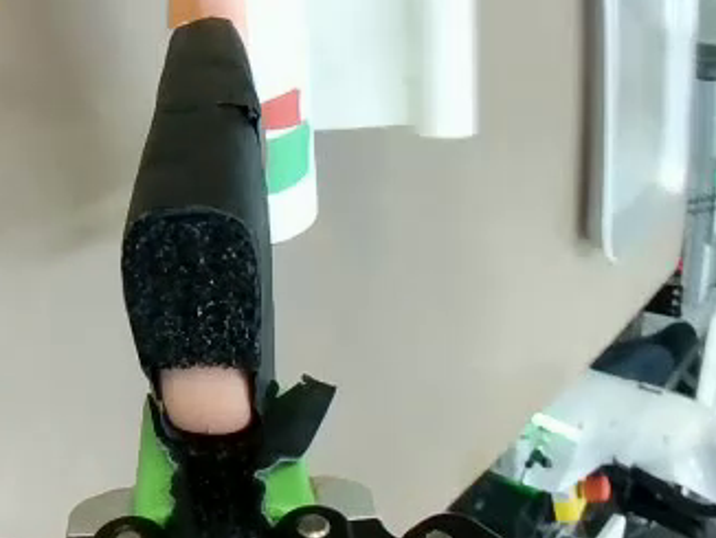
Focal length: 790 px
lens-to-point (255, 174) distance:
0.125 metres
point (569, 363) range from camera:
0.801 metres
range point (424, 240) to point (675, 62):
0.569 metres
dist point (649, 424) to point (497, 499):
0.226 metres
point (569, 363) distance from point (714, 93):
1.455 metres
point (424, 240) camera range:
0.512 metres
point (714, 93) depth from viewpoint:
1.932 metres
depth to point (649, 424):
1.001 metres
